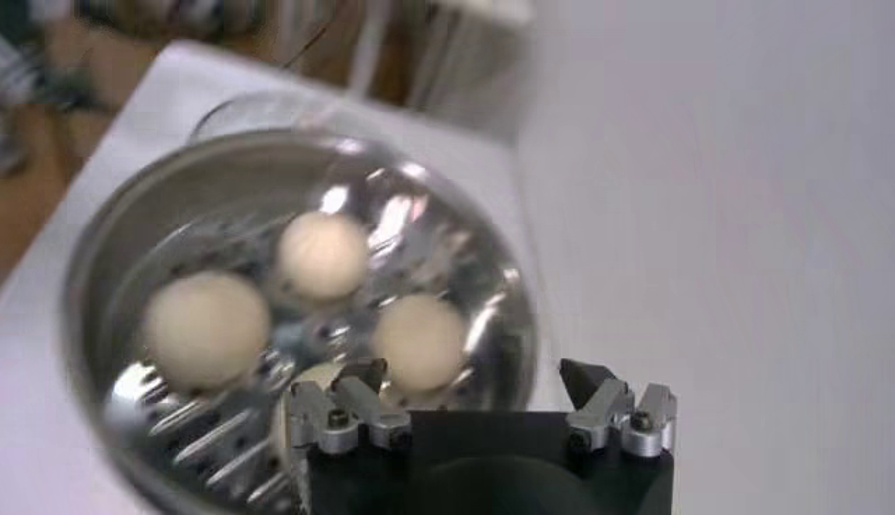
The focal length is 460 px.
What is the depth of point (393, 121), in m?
0.806
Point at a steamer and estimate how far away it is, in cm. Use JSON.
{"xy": [111, 238], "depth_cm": 27.9}
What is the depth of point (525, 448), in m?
0.148
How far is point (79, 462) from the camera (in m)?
0.372
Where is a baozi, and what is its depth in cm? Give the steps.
Position in the image: (207, 325)
Endpoints: (180, 278), (232, 381)
Size in pixels = √((232 − 180)² + (381 − 278)²) = 115 px
Actual size ≈ 7.4 cm
Distance from the camera = focal length × actual size / size in pixels = 460 × 7.4 / 115 = 29.6 cm
